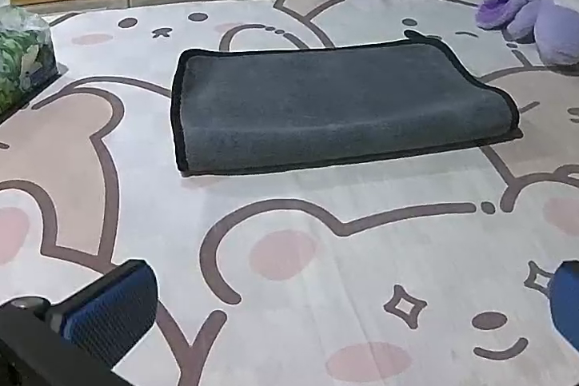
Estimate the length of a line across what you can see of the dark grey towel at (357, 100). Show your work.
Actual size ≈ 30.6 cm
Edge pixels: (169, 116), (501, 89)
Apparent size = sqrt((501 - 169)^2 + (116 - 89)^2) = 333 px
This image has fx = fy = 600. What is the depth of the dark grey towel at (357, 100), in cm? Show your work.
Depth = focal length * actual size / apparent size = 600 * 30.6 / 333 = 55.1 cm
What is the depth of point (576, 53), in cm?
64.1
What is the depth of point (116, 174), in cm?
46.3
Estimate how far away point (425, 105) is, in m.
0.56
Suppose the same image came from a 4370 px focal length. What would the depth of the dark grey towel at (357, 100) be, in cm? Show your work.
Depth = focal length * actual size / apparent size = 4370 * 30.6 / 333 = 401.6 cm
